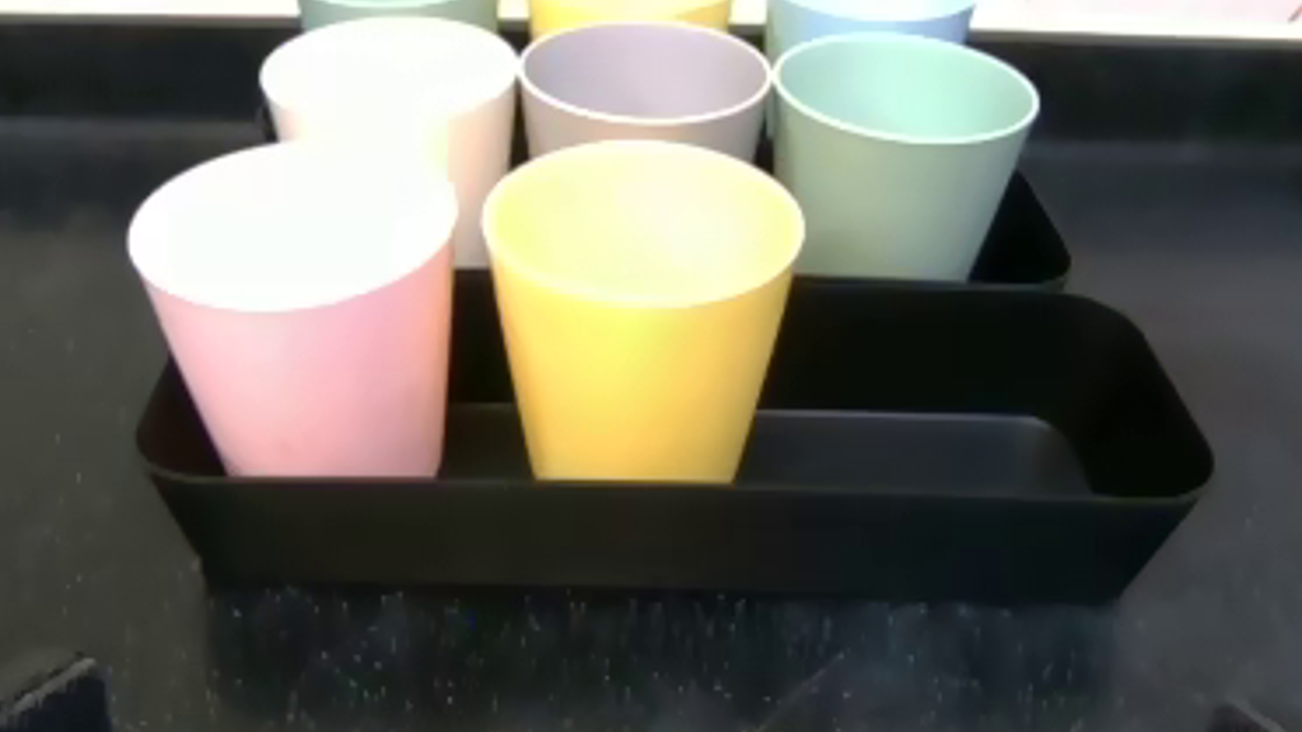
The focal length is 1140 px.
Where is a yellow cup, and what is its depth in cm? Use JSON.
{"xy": [642, 232], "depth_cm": 30.1}
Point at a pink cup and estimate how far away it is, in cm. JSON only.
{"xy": [292, 236], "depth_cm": 28.3}
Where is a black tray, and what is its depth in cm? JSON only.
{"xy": [978, 464], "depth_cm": 32.2}
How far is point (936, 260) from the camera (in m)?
0.327
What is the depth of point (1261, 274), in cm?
40.9
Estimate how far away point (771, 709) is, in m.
0.260
